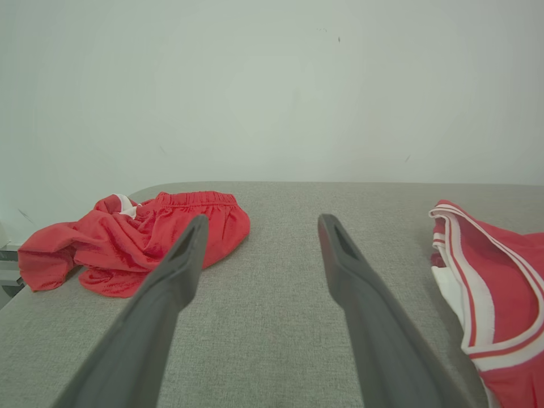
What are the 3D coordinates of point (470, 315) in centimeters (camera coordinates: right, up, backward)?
(15.6, -8.7, -21.3)

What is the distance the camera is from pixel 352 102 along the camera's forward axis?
605mm

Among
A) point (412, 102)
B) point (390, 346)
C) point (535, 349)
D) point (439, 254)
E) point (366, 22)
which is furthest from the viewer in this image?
point (412, 102)

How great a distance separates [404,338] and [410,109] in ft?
2.138

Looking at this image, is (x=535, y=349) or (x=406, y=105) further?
(x=406, y=105)

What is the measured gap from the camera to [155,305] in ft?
0.224

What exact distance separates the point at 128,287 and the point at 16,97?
681 millimetres

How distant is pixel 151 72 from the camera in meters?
0.594

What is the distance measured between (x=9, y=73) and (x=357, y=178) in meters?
0.856

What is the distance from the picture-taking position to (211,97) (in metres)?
0.610

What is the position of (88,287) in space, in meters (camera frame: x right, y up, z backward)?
(-0.187, -0.085, -0.264)

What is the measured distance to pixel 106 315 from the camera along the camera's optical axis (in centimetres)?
24.7

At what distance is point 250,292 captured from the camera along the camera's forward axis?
10.32 inches

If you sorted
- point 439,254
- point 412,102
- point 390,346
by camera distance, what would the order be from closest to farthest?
1. point 390,346
2. point 439,254
3. point 412,102

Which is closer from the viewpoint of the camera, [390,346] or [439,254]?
[390,346]

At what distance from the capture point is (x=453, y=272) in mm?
249

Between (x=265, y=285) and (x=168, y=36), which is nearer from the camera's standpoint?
(x=265, y=285)

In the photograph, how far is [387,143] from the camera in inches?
25.09

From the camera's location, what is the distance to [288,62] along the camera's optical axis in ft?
1.896

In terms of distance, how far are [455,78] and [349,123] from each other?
225 mm

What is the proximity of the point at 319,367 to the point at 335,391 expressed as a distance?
19 millimetres

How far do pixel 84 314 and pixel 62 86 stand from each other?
1.984ft

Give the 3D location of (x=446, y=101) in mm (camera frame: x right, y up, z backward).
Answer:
(370, 217, -597)
